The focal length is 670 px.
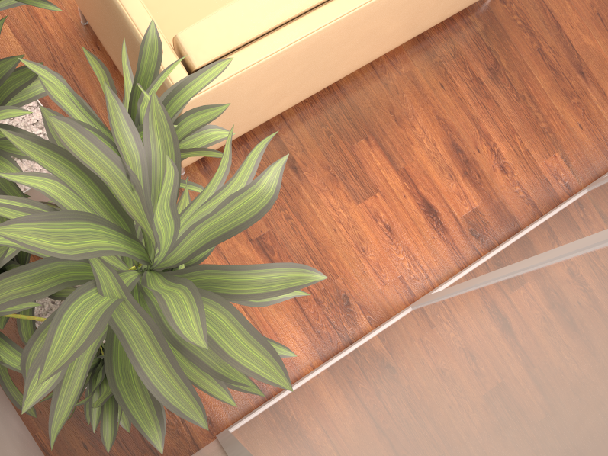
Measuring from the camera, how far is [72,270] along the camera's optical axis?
1.23 meters

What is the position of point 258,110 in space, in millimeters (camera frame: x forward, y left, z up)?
(2671, 178, 451)

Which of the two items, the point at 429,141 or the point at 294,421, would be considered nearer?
the point at 294,421

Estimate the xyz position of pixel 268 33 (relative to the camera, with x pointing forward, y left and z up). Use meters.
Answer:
(2.29, 0.12, 0.64)

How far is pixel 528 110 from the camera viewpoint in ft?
10.9

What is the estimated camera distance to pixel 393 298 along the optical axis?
9.77 feet

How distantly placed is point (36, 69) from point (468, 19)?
2448 millimetres

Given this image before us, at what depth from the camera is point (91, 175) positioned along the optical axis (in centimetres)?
103

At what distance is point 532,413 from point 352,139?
2.42 metres

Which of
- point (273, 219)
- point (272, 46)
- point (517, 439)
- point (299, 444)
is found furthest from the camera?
point (273, 219)

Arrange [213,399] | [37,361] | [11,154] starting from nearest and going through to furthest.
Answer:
[37,361] < [11,154] < [213,399]

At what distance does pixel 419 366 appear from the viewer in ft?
4.91

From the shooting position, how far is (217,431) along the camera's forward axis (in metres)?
2.72

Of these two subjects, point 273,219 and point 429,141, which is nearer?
point 273,219

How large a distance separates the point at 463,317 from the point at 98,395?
0.95 meters

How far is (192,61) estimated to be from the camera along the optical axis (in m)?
2.19

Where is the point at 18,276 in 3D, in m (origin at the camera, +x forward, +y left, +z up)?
(1.17, 0.50, -0.08)

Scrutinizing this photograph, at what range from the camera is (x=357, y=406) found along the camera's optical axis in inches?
58.6

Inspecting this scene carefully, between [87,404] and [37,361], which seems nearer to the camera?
[37,361]

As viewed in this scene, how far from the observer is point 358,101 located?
10.4ft

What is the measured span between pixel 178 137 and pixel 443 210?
5.76 feet

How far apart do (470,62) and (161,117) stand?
2.48m

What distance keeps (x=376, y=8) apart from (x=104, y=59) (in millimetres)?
1249
